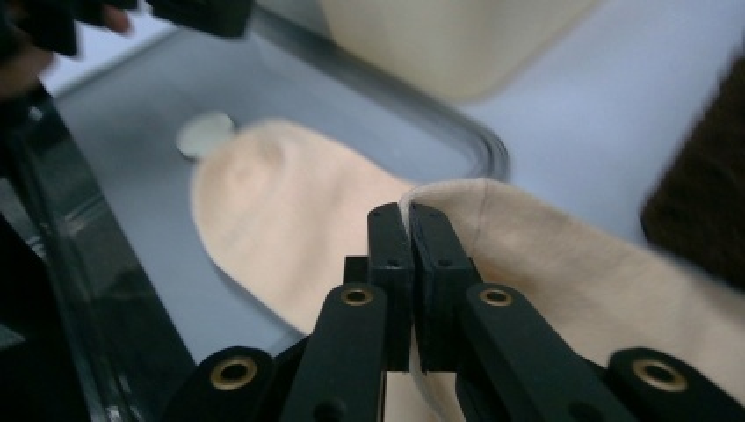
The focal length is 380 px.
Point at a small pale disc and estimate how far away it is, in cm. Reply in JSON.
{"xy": [206, 134], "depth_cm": 22.6}
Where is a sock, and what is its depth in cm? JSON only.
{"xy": [282, 203], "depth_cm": 17.0}
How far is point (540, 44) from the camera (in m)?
0.211
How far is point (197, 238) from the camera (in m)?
0.188
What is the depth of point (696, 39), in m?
0.204
